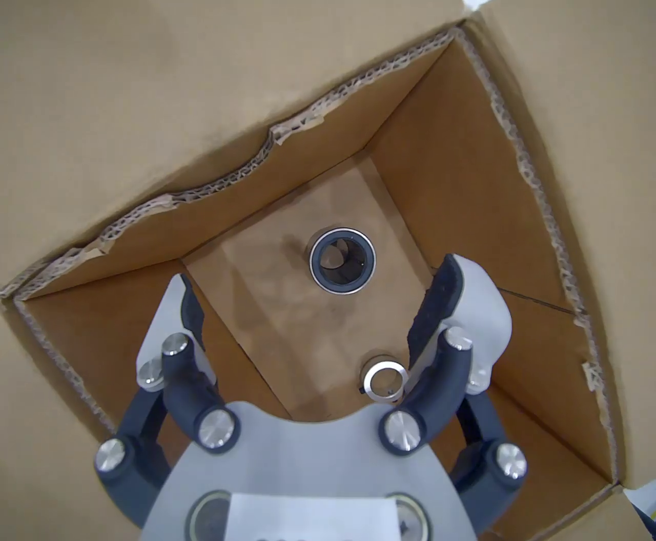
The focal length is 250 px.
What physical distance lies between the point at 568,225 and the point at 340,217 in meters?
0.174

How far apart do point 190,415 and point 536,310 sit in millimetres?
187

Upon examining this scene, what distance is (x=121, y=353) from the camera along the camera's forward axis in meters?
0.133

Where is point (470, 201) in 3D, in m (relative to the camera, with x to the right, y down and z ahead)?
(0.092, -0.035, 0.147)

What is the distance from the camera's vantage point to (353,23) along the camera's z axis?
0.085 metres

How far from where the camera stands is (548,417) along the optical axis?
18.5 cm

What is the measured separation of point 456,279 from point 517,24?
0.104 metres

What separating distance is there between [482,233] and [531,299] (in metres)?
0.050

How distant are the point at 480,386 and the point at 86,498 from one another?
18.7cm

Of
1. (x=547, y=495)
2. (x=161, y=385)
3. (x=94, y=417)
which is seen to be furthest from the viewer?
(x=547, y=495)

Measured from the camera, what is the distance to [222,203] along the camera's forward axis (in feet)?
0.462

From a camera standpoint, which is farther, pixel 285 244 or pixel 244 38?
pixel 285 244

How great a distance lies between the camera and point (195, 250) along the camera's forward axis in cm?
23.6

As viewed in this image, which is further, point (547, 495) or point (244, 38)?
point (547, 495)

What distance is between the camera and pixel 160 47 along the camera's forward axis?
0.081m

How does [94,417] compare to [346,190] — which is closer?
[94,417]

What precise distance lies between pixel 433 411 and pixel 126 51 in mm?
153

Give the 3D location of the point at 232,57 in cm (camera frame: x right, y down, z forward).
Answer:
(-3.2, -7.2, 8.4)

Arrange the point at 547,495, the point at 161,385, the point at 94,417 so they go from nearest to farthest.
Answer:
the point at 161,385, the point at 94,417, the point at 547,495

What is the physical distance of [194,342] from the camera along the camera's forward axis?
84 millimetres

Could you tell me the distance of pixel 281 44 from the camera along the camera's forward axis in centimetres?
8.4

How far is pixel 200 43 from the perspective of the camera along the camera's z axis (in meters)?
0.082

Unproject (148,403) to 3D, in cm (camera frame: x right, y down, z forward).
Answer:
(-5.6, 4.7, 7.6)
